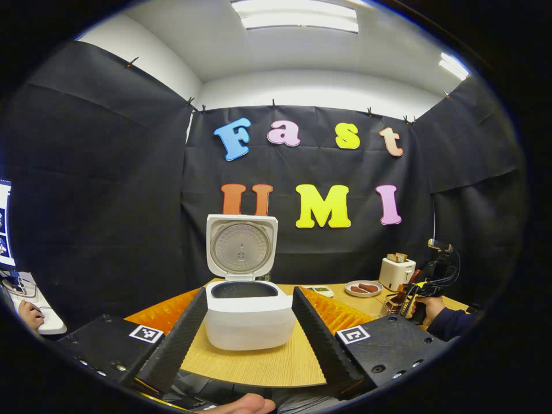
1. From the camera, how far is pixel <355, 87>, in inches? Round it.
59
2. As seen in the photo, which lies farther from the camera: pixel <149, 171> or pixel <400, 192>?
pixel <400, 192>
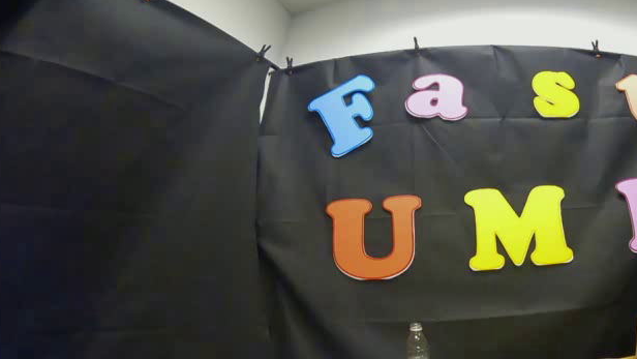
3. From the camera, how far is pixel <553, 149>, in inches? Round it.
37
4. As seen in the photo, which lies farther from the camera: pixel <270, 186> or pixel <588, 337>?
pixel <270, 186>
